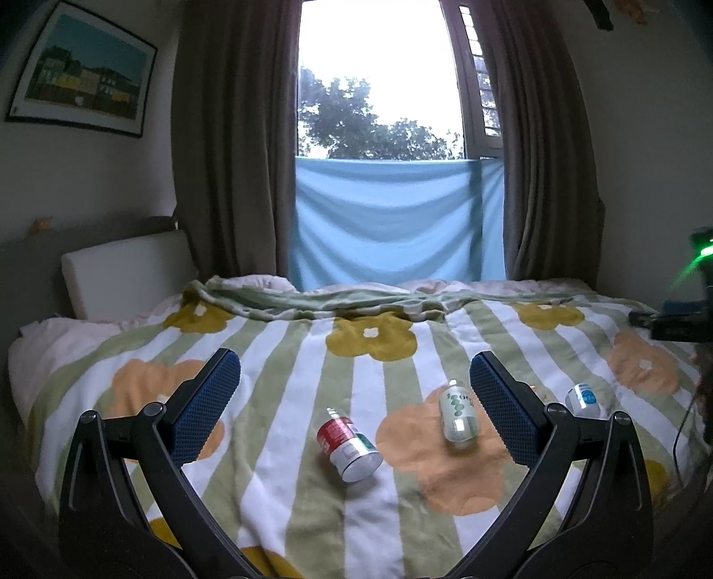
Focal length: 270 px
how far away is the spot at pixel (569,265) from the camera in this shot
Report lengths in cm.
108.1 centimetres
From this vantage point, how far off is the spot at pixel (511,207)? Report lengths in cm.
108.4 centimetres
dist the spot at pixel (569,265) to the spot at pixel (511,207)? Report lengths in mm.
457 millimetres
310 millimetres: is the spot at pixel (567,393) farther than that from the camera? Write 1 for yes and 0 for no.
1
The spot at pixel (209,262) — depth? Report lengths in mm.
1077 millimetres
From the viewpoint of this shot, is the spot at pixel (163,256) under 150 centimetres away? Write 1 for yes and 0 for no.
1
